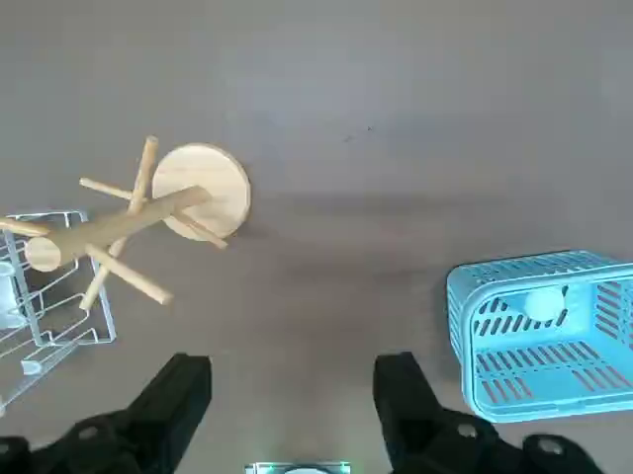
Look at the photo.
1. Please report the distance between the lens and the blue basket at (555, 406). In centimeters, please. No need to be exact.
roughly 51 cm
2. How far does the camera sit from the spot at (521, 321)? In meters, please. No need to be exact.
roughly 0.64 m
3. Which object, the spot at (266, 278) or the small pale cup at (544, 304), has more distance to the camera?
the spot at (266, 278)
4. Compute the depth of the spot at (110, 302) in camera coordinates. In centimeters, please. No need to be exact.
roughly 64 cm
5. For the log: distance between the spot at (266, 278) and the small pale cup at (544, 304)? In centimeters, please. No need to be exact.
roughly 41 cm
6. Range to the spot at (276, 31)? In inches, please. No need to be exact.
roughly 21 in
